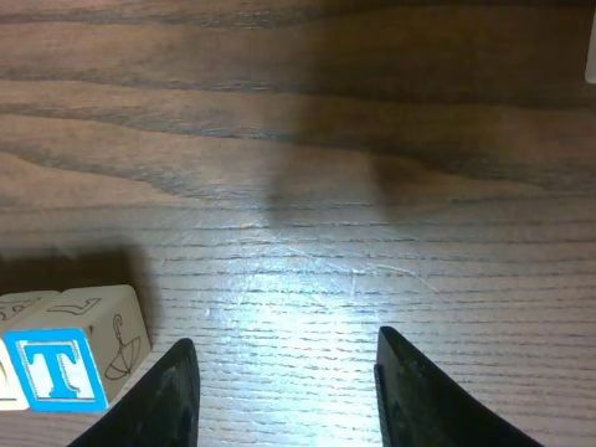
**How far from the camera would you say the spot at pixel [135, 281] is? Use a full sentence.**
The z-distance from the camera to the spot at pixel [135, 281] is 5.6 inches.

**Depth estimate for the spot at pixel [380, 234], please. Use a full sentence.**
The camera sees the spot at pixel [380, 234] at a depth of 5.0 inches.

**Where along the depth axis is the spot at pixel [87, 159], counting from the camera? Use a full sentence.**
The camera is separated from the spot at pixel [87, 159] by 5.2 inches.

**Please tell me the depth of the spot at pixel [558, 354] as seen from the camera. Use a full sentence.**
The spot at pixel [558, 354] has a depth from the camera of 5.1 inches.

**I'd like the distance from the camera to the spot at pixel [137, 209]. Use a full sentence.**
From the viewpoint of this photo, the spot at pixel [137, 209] is 5.3 inches away.

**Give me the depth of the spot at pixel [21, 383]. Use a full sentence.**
The estimated depth of the spot at pixel [21, 383] from the camera is 4.9 inches.

